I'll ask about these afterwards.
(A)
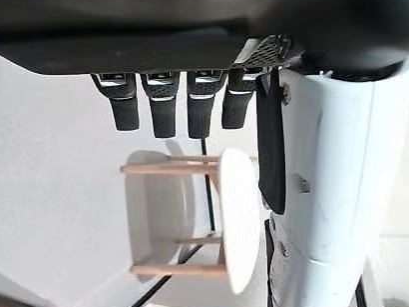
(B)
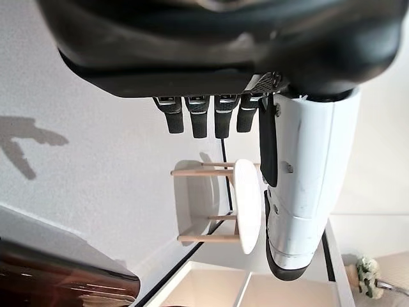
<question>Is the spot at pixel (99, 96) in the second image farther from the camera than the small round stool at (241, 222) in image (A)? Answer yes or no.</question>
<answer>No.</answer>
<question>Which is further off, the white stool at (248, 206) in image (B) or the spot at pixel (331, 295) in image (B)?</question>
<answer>white stool at (248, 206) in image (B)</answer>
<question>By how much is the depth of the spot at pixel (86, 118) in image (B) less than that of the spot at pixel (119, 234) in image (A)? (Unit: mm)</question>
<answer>319</answer>
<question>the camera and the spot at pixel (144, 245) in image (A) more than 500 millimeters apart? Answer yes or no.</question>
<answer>Yes.</answer>
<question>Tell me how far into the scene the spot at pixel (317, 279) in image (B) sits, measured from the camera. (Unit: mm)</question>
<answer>792</answer>
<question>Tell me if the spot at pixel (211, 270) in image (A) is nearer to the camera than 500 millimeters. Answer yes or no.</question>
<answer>No.</answer>
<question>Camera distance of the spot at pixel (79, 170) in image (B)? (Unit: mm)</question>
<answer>638</answer>
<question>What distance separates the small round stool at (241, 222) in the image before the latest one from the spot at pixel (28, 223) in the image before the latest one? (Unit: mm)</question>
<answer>582</answer>
